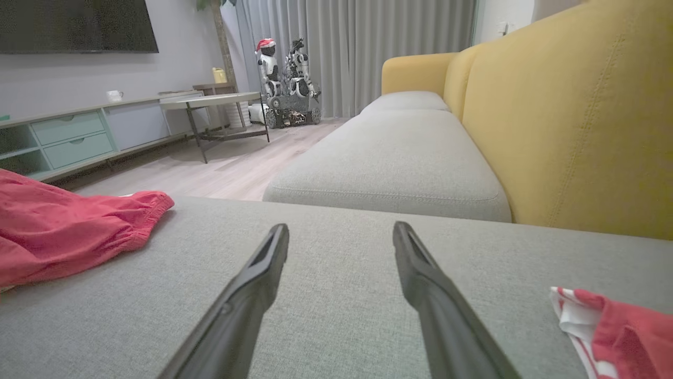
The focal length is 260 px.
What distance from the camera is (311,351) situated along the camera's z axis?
0.189m

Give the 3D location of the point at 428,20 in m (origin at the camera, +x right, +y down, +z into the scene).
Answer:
(1.058, -2.206, 2.952)

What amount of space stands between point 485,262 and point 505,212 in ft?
1.016

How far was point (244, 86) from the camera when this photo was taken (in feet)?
11.772

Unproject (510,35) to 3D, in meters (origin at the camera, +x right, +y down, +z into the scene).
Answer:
(0.542, -0.549, 0.784)

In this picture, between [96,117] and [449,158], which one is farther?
[96,117]

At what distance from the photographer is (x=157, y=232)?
37.0cm

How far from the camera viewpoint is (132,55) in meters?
2.231

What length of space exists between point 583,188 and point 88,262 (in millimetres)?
679

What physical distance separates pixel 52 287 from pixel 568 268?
1.812 ft

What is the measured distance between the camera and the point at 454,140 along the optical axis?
0.784 m

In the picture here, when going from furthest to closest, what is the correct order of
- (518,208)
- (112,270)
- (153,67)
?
(153,67), (518,208), (112,270)

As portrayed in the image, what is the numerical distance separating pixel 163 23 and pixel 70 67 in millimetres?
1081

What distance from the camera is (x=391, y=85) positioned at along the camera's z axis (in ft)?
8.681

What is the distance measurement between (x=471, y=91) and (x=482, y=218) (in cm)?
88.2

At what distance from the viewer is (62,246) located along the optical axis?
28.1cm

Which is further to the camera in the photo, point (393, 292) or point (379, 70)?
point (379, 70)

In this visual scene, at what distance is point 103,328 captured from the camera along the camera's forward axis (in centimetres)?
22.2

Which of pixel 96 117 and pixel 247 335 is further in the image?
pixel 96 117

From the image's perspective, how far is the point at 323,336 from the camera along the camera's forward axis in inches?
7.79

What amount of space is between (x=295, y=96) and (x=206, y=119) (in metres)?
1.109

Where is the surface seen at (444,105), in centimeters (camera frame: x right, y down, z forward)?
(68.3, -67.6, 164.6)

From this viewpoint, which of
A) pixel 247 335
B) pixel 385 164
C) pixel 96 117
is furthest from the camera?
pixel 96 117
